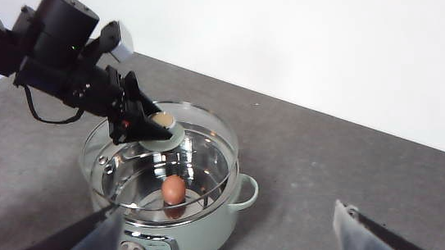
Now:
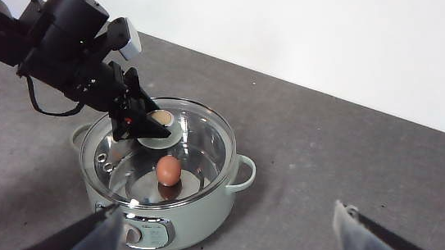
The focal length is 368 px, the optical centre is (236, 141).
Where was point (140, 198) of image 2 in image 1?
[145, 218]
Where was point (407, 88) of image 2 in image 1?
[406, 109]
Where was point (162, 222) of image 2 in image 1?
[166, 240]
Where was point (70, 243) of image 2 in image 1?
on the gripper
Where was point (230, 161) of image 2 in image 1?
[233, 180]
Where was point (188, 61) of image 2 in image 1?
[192, 83]
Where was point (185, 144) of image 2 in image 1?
[189, 164]
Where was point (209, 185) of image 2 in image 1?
[212, 204]
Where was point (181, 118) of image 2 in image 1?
[185, 139]
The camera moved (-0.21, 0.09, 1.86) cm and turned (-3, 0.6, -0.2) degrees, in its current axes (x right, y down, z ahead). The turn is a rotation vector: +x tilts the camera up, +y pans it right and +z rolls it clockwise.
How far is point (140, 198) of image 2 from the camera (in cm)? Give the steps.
Same point in image 1: (145, 218)
Lens distortion: small
Without the rotation = (145, 218) rotated by (3, -0.6, 0.2) degrees = (142, 198)
Disparity in x = 142 - 140 = 2 px, too small to triangulate
Depth by eye ≈ 64.4 cm
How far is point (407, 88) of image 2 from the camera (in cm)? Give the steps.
Same point in image 1: (406, 109)
Lens distortion: small
Without the rotation = (406, 109) rotated by (3, -0.6, 0.2) degrees = (402, 90)
Disparity in x = 402 - 407 = -5 px, too small to triangulate
Depth by eye ≈ 83.1 cm
